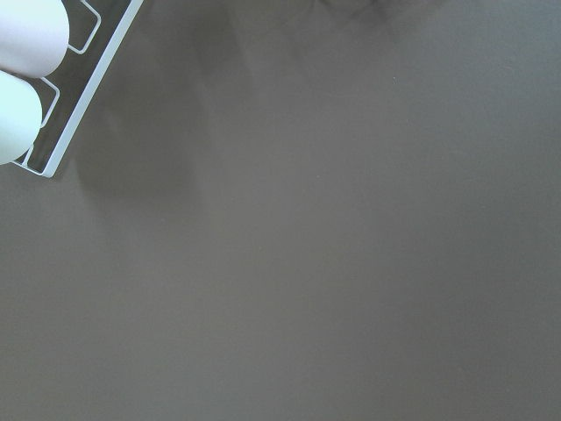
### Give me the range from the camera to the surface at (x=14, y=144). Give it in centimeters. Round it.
Roughly 32 cm from the viewpoint.

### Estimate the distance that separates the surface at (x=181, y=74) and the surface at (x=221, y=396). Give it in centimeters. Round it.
roughly 31 cm

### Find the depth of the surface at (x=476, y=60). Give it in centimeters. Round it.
38 cm or so.

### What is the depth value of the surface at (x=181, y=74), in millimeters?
I'd estimate 412 mm.

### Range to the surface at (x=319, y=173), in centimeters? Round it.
It's about 38 cm away.

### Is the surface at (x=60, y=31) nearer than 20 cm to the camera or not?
nope

